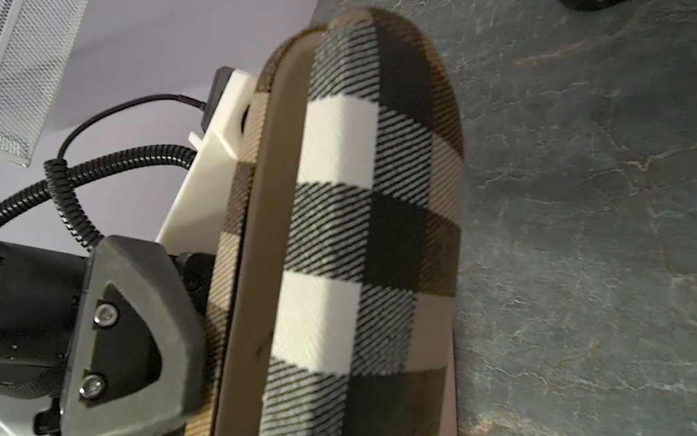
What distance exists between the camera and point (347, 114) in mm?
80

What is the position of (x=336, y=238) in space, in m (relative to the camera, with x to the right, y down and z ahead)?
(-0.002, 0.003, 0.076)

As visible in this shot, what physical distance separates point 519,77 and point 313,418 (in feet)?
1.155

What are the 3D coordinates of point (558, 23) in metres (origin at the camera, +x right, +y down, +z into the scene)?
(0.151, -0.132, 0.359)

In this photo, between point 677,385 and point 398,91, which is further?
point 677,385

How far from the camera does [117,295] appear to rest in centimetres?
13.3

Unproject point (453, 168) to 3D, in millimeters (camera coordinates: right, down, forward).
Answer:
(20, -9, 93)

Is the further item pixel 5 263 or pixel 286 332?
pixel 5 263

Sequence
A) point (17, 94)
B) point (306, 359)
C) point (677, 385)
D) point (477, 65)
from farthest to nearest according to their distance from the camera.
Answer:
point (17, 94)
point (477, 65)
point (677, 385)
point (306, 359)

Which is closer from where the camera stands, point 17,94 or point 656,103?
point 656,103

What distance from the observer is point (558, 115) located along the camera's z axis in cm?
33.7

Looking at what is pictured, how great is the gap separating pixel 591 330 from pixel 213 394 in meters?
0.249

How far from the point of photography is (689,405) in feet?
0.783

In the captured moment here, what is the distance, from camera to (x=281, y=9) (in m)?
0.705

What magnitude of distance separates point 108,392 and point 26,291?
10.6 centimetres

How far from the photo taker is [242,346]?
0.104 metres

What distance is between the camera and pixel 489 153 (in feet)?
1.217

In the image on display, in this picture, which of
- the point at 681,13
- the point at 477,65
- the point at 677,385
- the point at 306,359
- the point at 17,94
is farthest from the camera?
the point at 17,94

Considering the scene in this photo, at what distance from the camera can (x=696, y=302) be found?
250 millimetres

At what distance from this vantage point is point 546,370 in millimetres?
291

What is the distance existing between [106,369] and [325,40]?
0.104 metres

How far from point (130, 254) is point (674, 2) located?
338 millimetres

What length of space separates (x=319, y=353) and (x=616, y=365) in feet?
0.824
